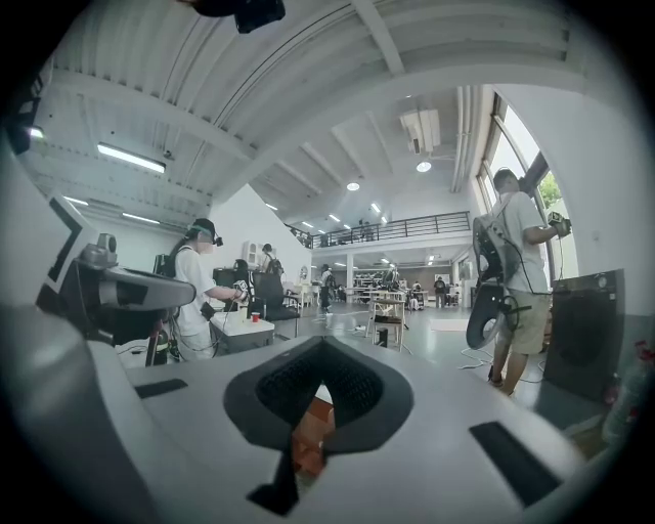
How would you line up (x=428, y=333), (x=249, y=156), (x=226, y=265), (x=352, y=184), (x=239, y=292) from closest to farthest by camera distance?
(x=239, y=292), (x=249, y=156), (x=428, y=333), (x=226, y=265), (x=352, y=184)

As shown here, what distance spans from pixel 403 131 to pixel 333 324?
18.344 ft

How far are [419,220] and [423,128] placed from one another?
3.099m

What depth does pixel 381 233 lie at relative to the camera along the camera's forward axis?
5.946 metres

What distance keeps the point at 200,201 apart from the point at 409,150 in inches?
242.15

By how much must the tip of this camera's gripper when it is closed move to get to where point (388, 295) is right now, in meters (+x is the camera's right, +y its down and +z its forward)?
(0.911, 0.457, 2.037)

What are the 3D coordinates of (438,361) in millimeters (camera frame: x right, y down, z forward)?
(1208, 1095, 1278)

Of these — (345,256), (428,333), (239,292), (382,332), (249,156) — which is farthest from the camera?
(345,256)

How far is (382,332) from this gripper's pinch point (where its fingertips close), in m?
0.674

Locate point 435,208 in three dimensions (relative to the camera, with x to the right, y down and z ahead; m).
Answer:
(3.987, -1.905, 4.838)

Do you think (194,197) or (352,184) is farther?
(352,184)

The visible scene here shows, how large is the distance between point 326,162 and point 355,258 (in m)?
4.102

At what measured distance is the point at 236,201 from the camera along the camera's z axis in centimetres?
356.3

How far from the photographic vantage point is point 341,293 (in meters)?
6.346

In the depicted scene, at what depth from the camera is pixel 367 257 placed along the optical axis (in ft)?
20.833

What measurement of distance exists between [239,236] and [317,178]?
14.806 ft

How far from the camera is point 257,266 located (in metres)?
3.950

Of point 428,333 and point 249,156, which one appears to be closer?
point 249,156

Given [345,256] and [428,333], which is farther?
[345,256]

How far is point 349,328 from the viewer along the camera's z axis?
278.1 cm

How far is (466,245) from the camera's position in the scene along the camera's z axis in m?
4.128

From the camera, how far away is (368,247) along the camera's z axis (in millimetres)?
5948

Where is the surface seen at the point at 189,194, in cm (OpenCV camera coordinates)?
(-281.1, -134.9, 244.3)

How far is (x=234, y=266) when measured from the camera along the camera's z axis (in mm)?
2126

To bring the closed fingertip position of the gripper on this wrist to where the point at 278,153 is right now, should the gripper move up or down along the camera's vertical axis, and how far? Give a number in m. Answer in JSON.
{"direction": "up", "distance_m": 1.293}

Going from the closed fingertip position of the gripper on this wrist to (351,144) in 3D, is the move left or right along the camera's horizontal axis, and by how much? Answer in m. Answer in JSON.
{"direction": "right", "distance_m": 0.863}

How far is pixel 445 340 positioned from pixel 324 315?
2743mm
